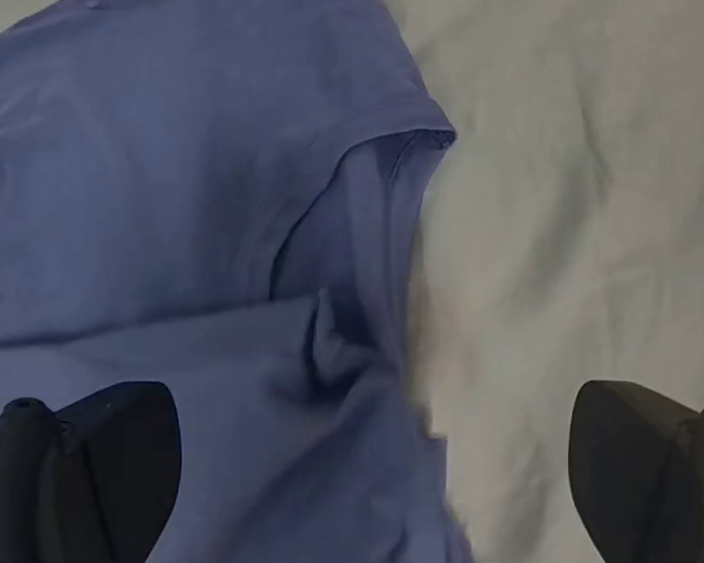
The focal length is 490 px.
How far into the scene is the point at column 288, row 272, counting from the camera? approx. 21 centimeters
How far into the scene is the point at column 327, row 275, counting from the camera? approx. 20 centimeters
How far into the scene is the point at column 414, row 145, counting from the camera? approx. 21 centimeters
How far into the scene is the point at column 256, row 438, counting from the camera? approx. 18 centimeters
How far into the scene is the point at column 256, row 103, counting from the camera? approx. 24 centimeters
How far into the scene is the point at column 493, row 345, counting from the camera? approx. 19 centimeters
